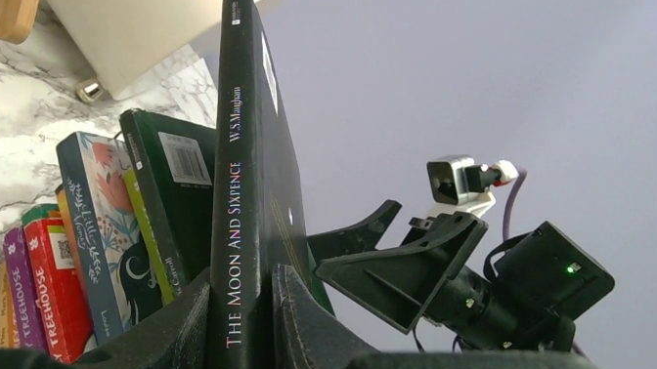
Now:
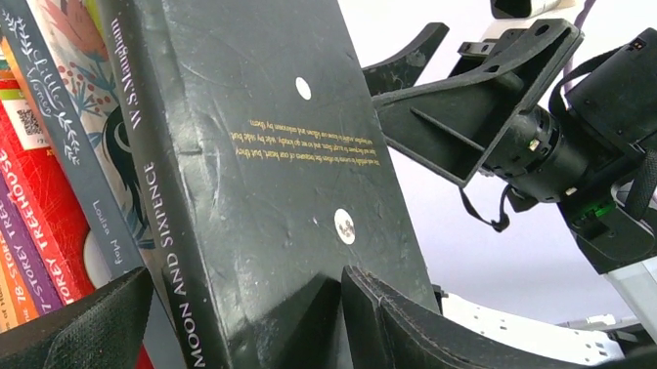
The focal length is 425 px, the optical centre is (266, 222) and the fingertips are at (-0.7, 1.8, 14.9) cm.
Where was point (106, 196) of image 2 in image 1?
[112, 308]
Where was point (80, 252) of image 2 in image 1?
[81, 350]
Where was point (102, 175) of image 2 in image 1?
[112, 292]
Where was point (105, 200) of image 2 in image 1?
[111, 311]
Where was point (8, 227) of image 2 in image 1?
[25, 328]
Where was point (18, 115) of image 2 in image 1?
[57, 244]
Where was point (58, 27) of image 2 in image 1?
[102, 192]
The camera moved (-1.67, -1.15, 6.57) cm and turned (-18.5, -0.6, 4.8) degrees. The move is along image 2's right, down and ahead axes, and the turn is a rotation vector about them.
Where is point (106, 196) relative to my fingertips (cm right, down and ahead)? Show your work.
Match in image 1: (112, 308)
Lens distortion: small
With the camera's turn undone = (112, 308) rotated by (18.5, 0.6, -4.8) degrees = (121, 182)
Shift in x = 121 - 106 = 15 px
Pixels from centre = 121 - 266 = -145 px
Depth = (focal length * move right - pixels from centre * move ahead) / shift = (425 * (-1.67) - (-145) * 6.57) / 15 = (-709.75 - (-952.65)) / 15 = 242.9 / 15 = 16.2 cm
Right of the camera = (x - centre x) * depth / focal length = (106 - 266) * 16.2 / 425 = -6.1 cm
Down from the camera = (y - centre y) * depth / focal length = (196 - 222) * 16.2 / 425 = -1.0 cm
Offset = (right, down, depth) - fingertips = (-6.1, -1.0, 16.2) - (-0.7, 1.8, 14.9) = (-5.4, -2.8, 1.3) cm
If I closed now, would that point be between the fingertips? no
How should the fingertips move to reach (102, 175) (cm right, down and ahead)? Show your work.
Match in image 1: (112, 292)
Lens distortion: small
With the camera's turn undone = (112, 292) rotated by (18.5, 0.6, -4.8) degrees = (118, 166)
Shift in x = 118 - 102 = 16 px
Pixels from centre = 118 - 266 = -148 px
Depth = (focal length * move right - pixels from centre * move ahead) / shift = (425 * (-1.67) - (-148) * 6.57) / 16 = (-709.75 - (-972.36)) / 16 = 262.61 / 16 = 16.4 cm
Right of the camera = (x - centre x) * depth / focal length = (102 - 266) * 16.4 / 425 = -6.3 cm
Down from the camera = (y - centre y) * depth / focal length = (175 - 222) * 16.4 / 425 = -1.8 cm
Offset = (right, down, depth) - fingertips = (-6.3, -1.8, 16.4) - (-0.7, 1.8, 14.9) = (-5.6, -3.6, 1.5) cm
If I closed now, would that point be between the fingertips? no
